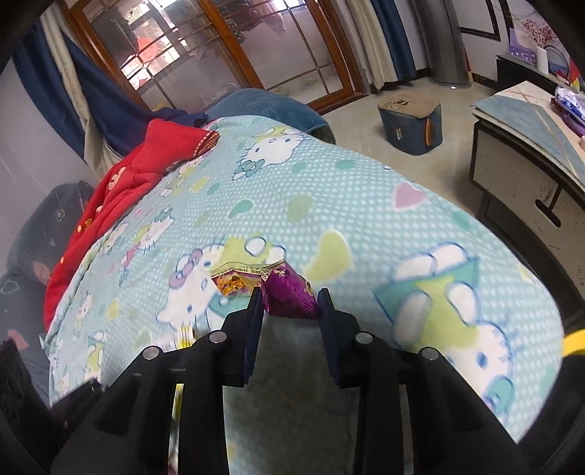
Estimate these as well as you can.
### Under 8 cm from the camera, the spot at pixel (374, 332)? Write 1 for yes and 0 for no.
0

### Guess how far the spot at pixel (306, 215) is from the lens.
17.0 cm

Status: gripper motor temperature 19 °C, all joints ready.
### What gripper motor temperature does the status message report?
The gripper motor temperature is 19 °C.

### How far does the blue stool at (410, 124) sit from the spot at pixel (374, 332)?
104.6 cm

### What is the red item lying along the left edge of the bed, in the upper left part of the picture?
It is a piece of red fabric.

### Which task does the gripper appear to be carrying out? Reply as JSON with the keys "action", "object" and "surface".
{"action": "handling", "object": "crumpled purple and gold material", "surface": "bed"}

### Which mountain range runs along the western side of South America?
The Andes

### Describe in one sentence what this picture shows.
A black two-fingered gripper reaches over a bed with a light blue cartoon-patterned sheet, where a crumpled purple and gold piece of material lies near its fingertips.

